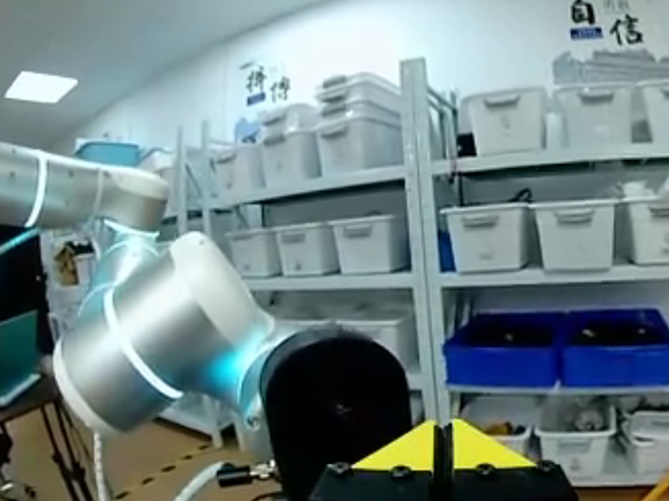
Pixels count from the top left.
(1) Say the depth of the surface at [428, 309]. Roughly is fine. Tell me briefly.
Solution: The surface at [428, 309] has a depth from the camera of 1.6m.
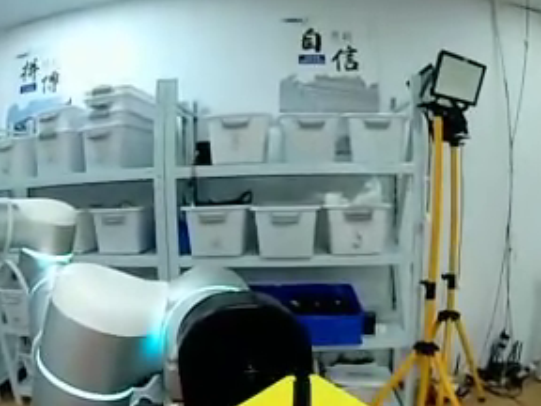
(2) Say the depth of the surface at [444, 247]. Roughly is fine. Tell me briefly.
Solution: The surface at [444, 247] has a depth from the camera of 2.2m.
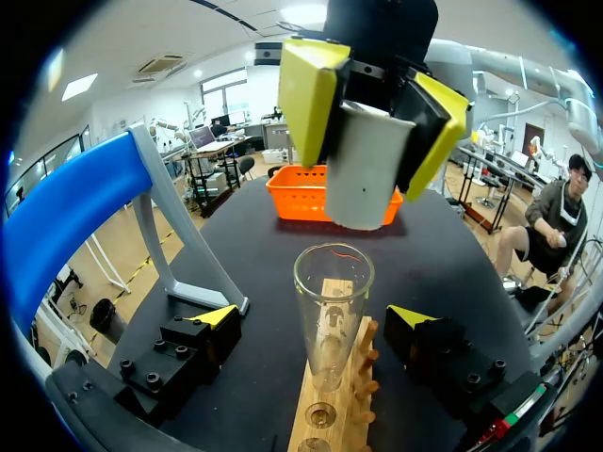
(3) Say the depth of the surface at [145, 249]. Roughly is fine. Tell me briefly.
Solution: The surface at [145, 249] has a depth from the camera of 1.6m.
